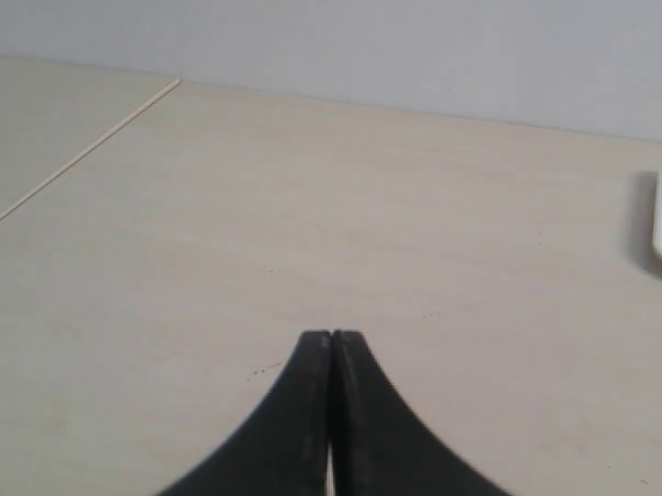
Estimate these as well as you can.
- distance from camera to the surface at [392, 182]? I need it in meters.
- About 0.527 meters from the camera.
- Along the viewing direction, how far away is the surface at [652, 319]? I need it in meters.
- I'd say 0.390 meters.
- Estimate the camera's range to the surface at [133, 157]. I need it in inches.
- Looks like 21.6 inches.
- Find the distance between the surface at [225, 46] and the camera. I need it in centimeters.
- Maybe 67.1 centimeters.
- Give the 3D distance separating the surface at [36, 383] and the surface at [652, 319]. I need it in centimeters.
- Somewhere around 40.9 centimeters.
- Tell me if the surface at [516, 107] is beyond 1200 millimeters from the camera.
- No
